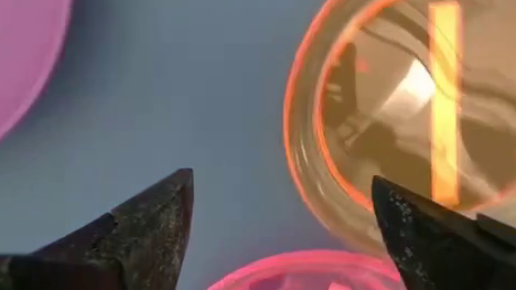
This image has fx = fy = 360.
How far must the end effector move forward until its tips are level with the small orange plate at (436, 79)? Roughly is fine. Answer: 0.06m
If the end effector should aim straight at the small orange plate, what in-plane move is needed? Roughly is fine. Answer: Right 0.08m, then up 0.02m
